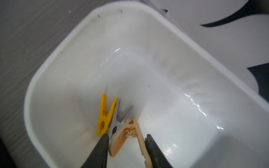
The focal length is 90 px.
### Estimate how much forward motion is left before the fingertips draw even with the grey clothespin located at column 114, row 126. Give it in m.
0.033 m

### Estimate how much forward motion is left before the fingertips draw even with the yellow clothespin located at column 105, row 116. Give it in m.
0.040 m

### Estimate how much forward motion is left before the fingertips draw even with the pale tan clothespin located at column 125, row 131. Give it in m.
0.021 m

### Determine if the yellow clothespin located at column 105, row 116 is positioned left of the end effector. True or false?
true

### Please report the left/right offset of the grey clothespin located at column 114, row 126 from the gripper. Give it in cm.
2.2 cm to the left

